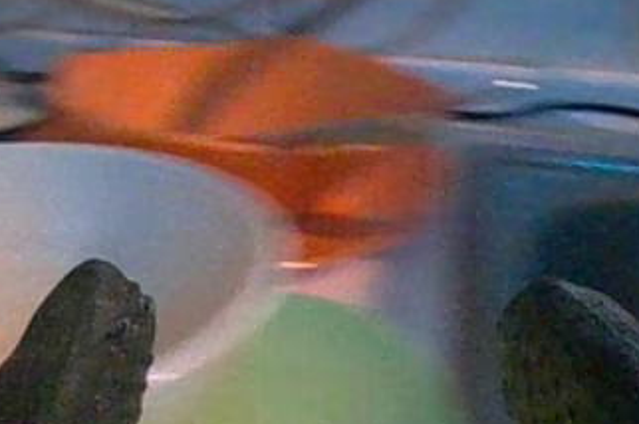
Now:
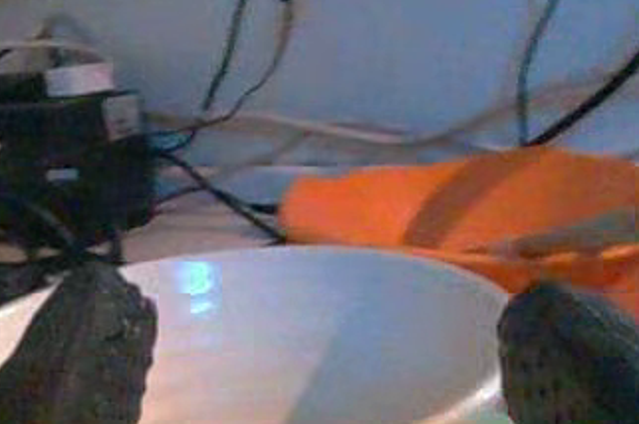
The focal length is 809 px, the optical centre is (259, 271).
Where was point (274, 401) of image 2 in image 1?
hidden
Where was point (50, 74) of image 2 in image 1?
out of view
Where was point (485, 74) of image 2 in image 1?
out of view
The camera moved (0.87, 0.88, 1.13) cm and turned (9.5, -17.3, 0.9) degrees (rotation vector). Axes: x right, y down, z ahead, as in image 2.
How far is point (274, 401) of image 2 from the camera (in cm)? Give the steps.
In image 1: hidden, so can't triangulate
Depth: about 26.4 cm
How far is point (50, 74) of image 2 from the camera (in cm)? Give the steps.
In image 1: out of view, so can't triangulate
Depth: about 61.3 cm
